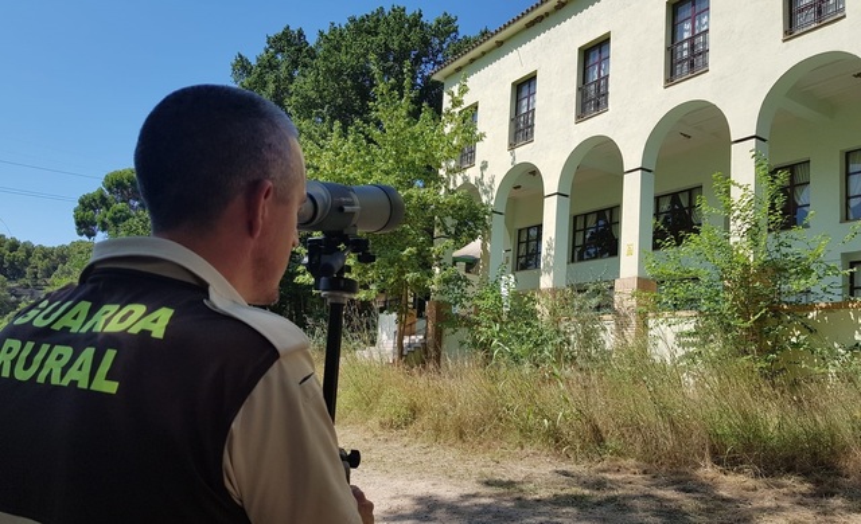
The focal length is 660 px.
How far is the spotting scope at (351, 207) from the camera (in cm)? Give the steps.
Opposite edges: (301, 205), (405, 211)
Actual size ≈ 33.8 cm
Size in pixels = sqrt((405 - 301)^2 + (211 - 205)^2) = 104 px
Distance = focal length * actual size / size in pixels = 660 * 33.8 / 104 = 214.5 cm
